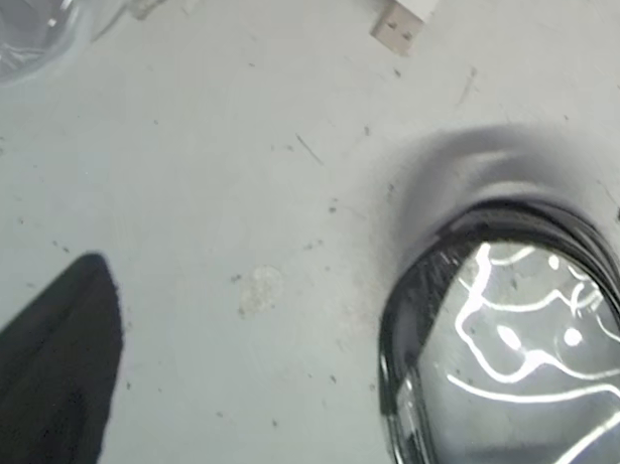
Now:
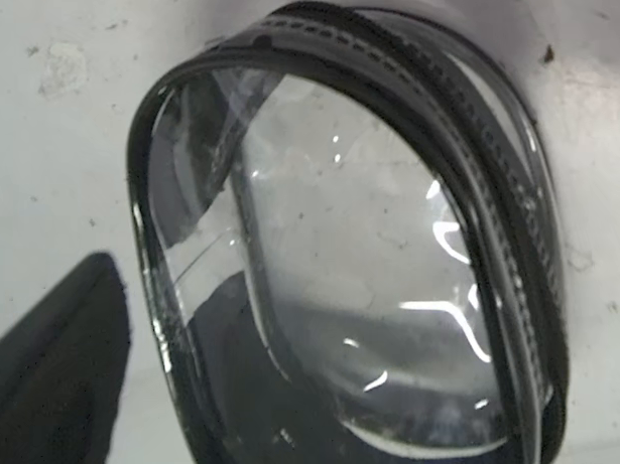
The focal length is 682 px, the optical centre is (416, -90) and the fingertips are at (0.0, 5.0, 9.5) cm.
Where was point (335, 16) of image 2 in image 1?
[511, 205]
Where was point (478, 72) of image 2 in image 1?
[585, 232]
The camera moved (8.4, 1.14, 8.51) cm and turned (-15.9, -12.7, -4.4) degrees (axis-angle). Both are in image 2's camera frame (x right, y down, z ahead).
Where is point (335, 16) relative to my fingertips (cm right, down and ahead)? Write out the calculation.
Same point in image 1: (511, 205)
Lens distortion: small
With the camera's turn undone = (511, 205) rotated by (15.9, 12.7, 4.4) degrees = (643, 20)
Disparity in x = 643 - 335 = 308 px
Pixels from centre = 643 - 416 = 227 px
Depth = (focal length * move right - pixels from centre * move ahead) / disparity = (682 * 8.4 - 227 * 8.51) / 308 = (5728.8 - 1931.77) / 308 = 3797.03 / 308 = 12.3 cm
Right of the camera = (x - centre x) * depth / focal length = (335 - 416) * 12.3 / 682 = -1.5 cm
Down from the camera = (y - centre y) * depth / focal length = (16 - (-90)) * 12.3 / 682 = 1.9 cm
Offset = (right, down, depth) - fingertips = (-1.5, 1.9, 12.3) - (0.0, 5.0, 9.5) = (-1.5, -3.1, 2.8) cm
Would the fingertips close on that exact spot? no
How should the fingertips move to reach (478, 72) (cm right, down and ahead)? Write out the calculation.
Same point in image 1: (585, 232)
Lens distortion: small
With the camera's turn undone = (585, 232) rotated by (15.9, 12.7, 4.4) degrees = (715, 55)
Disparity in x = 715 - 478 = 237 px
Pixels from centre = 715 - 416 = 299 px
Depth = (focal length * move right - pixels from centre * move ahead) / disparity = (682 * 8.4 - 299 * 8.51) / 237 = (5728.8 - 2544.49) / 237 = 3184.31 / 237 = 13.4 cm
Right of the camera ~ 1.2 cm
Down from the camera ~ 3.0 cm
Offset = (right, down, depth) - fingertips = (1.2, 3.0, 13.4) - (0.0, 5.0, 9.5) = (1.2, -2.0, 3.9) cm
Would the fingertips close on that exact spot? no
